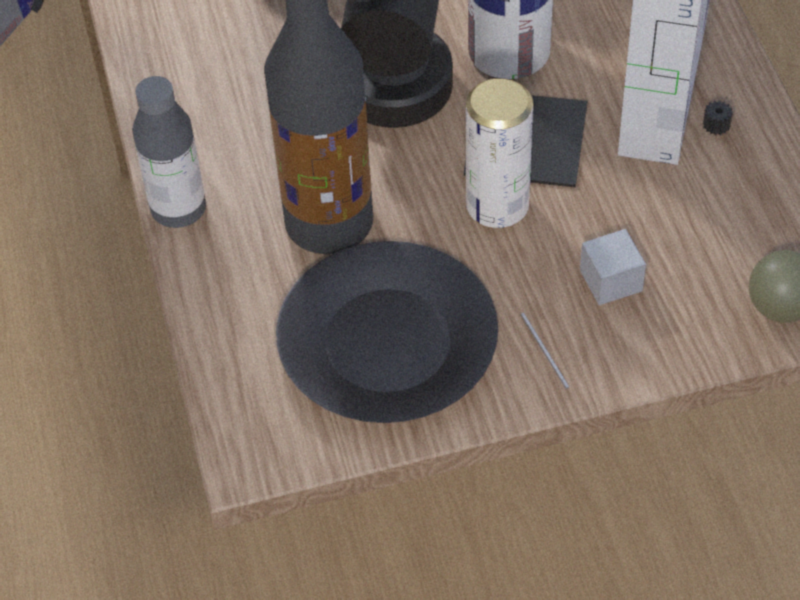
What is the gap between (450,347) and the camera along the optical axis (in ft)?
4.748

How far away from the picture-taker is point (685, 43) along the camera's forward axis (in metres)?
1.439

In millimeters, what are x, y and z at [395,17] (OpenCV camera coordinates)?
(-4, -233, 1489)

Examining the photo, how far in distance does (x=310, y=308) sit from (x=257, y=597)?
2.591 feet

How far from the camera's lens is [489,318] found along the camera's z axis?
144.6cm

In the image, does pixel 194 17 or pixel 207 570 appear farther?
pixel 207 570

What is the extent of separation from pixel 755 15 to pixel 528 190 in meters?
1.319

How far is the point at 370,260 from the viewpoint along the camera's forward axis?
1.489 meters

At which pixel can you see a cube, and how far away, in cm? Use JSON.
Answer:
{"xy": [612, 266], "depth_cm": 144.7}

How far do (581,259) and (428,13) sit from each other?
0.798ft

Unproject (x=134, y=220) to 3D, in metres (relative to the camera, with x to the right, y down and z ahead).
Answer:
(-0.370, -0.111, 2.515)

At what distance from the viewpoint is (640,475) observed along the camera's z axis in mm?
2248

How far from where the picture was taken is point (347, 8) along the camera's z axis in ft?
4.965

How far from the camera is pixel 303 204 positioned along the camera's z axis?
146.4 cm

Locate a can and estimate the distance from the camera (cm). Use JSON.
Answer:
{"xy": [498, 152], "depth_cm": 143.9}

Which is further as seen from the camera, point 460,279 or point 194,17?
point 194,17

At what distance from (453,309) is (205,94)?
0.331 meters

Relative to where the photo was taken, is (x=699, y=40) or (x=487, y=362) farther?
(x=699, y=40)

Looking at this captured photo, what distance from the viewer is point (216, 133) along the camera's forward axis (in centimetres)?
159.6
